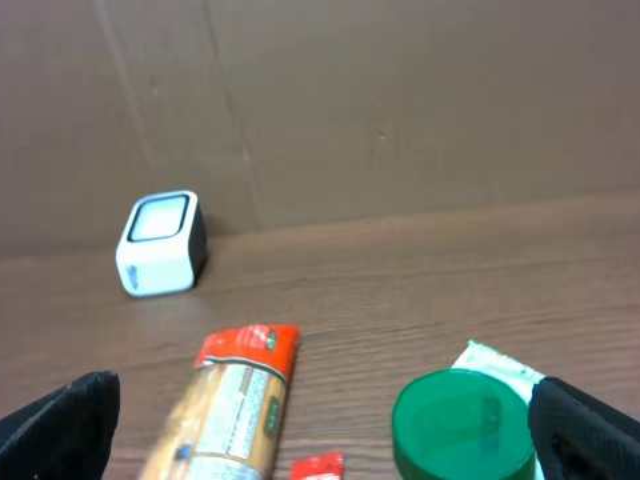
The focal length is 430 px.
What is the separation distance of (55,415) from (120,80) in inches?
24.06

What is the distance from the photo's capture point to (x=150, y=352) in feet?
1.40

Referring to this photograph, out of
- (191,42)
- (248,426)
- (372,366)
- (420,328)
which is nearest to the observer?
(248,426)

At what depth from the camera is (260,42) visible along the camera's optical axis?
54.7 cm

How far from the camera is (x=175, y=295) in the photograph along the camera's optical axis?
0.52 m

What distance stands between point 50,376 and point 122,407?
10.9cm

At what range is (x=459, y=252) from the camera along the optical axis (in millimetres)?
500

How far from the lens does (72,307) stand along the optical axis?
1.764 ft

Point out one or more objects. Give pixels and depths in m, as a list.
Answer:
- green lid (462,426): 0.193 m

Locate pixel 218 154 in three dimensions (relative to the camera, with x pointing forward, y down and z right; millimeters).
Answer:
(619, -123, -146)

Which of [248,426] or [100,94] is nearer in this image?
[248,426]

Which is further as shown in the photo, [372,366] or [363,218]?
[363,218]

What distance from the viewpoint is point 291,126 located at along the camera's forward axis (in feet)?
1.94

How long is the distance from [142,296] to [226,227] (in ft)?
0.59

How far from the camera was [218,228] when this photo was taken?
672mm

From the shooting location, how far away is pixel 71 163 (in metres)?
0.65

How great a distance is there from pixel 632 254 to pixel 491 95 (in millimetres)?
251

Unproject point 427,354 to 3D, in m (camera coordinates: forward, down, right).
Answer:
(0.361, 0.095, 0.090)
